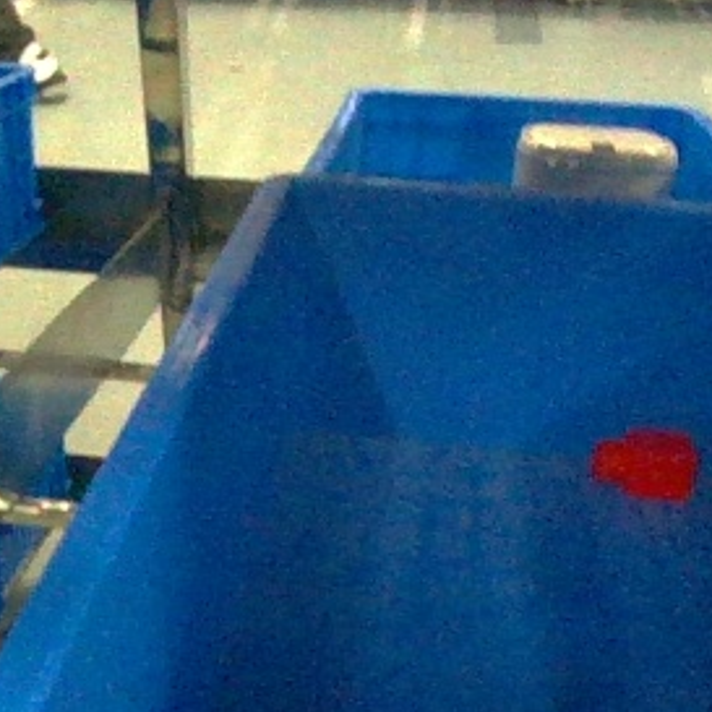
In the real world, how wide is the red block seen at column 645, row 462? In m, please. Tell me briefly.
About 0.045 m, judging by the image.

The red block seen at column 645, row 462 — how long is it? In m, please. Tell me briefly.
Around 0.064 m long.

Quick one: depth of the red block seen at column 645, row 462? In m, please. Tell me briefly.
I'd say 0.636 m.

